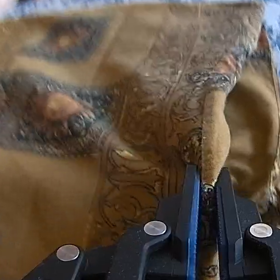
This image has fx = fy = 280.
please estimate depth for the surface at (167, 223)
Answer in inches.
3.4

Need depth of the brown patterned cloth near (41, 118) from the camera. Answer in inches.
8.5

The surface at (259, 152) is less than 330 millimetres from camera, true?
Yes

